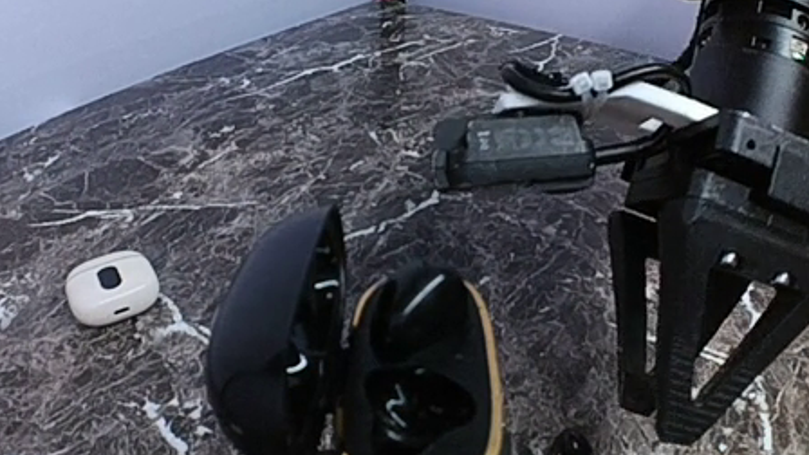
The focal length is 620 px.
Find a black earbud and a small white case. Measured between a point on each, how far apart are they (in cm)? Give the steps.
Black earbud: at (419, 306), depth ≈ 9.2 cm
Small white case: at (111, 287), depth ≈ 30.0 cm
Difference in the image plane ≈ 16.9 cm
Depth difference = 30.0 - 9.2 = 20.8 cm
Straight-line distance = √(difference in the image plane² + depth difference²) = √(16.9² + 20.8²) = 26.8 cm
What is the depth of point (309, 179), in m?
0.45
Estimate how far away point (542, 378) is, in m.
0.29
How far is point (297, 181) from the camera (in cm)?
44.9
